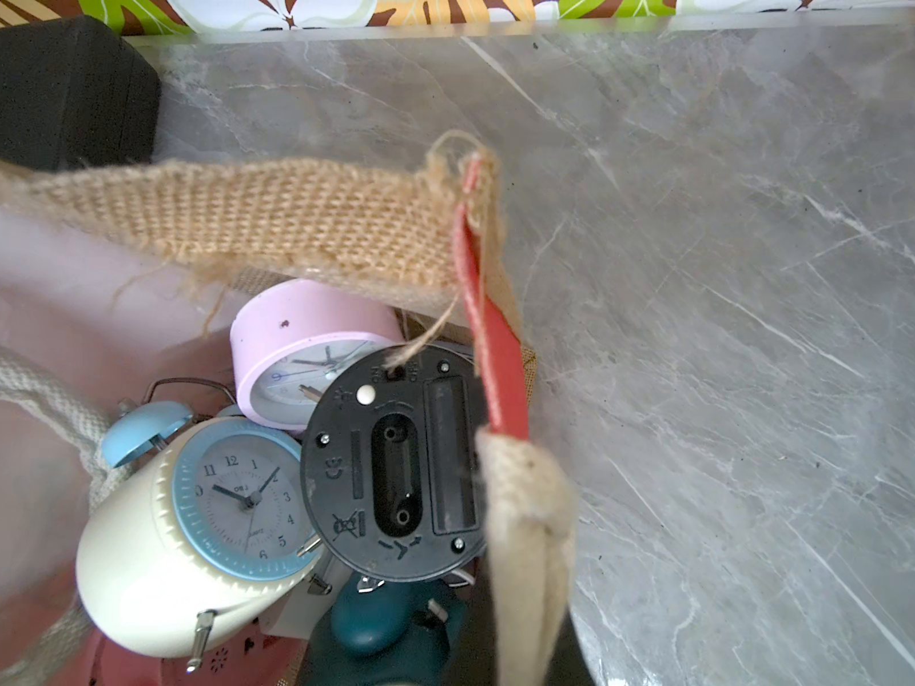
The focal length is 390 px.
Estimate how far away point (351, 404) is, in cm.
15.4
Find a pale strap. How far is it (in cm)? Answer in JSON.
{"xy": [537, 587], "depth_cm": 7.8}
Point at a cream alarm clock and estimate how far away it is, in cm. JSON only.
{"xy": [187, 561], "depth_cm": 13.9}
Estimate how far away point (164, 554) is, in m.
0.139
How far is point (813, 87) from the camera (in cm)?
32.6
